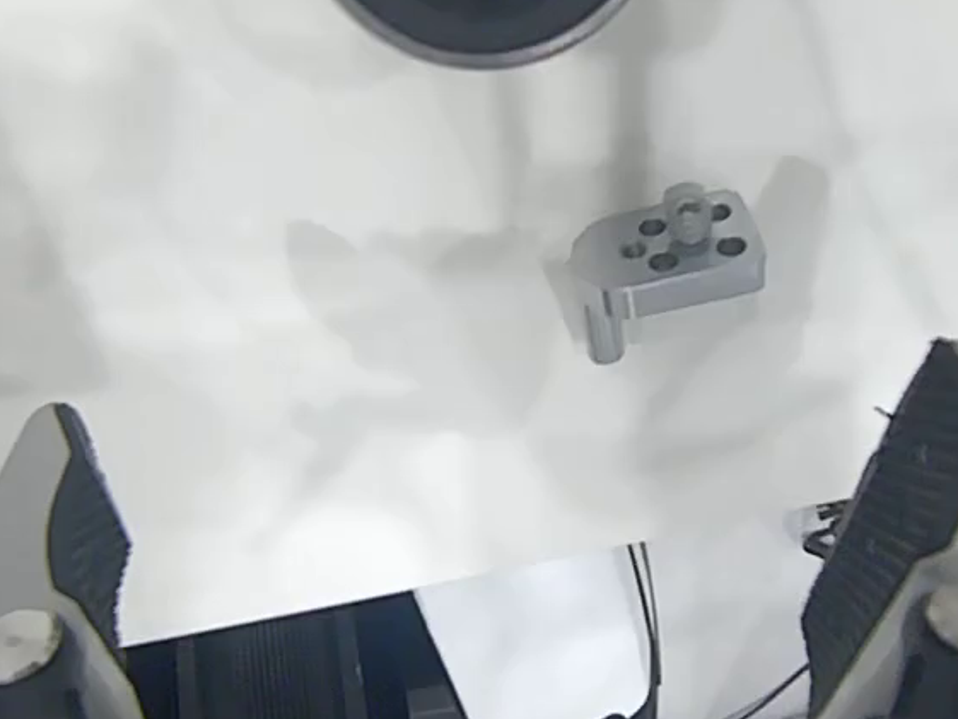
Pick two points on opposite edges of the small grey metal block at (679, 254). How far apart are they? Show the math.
Real size ≈ 4.3 cm
Edges: (583, 302), (751, 219)
Size in the image = √((751 − 583)² + (302 − 219)²) = 187 px
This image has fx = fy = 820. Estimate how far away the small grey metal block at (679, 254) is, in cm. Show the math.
Depth = focal length × real size ÷ size in the image = 820 × 4.3 ÷ 187 = 18.9 cm
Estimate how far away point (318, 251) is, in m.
0.202
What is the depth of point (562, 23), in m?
0.110
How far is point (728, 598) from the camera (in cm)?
105.6
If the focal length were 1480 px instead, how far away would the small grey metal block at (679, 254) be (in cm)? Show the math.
Depth = focal length × real size ÷ size in the image = 1480 × 4.3 ÷ 187 = 34.0 cm
